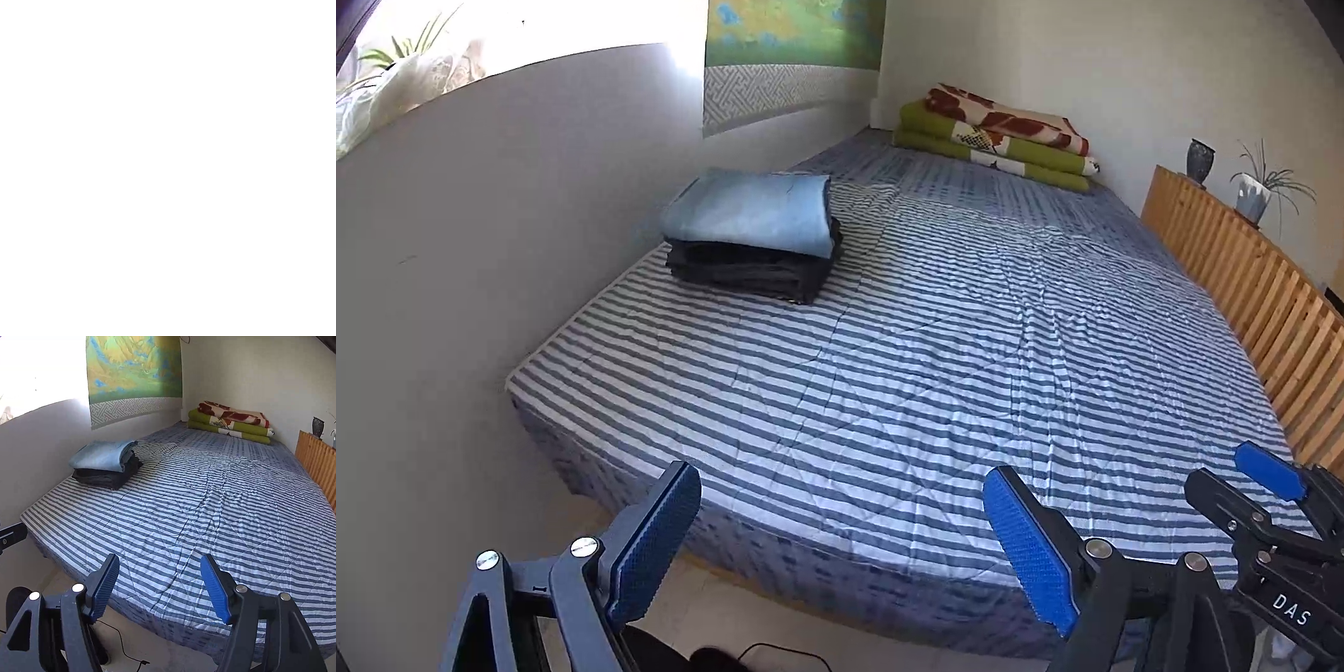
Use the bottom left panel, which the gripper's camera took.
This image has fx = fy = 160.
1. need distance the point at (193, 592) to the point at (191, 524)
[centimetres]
19.2
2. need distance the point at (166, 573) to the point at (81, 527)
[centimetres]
28.6
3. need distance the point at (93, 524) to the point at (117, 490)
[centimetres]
18.3
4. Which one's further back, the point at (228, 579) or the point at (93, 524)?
point at (93, 524)
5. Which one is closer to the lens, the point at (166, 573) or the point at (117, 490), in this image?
point at (166, 573)
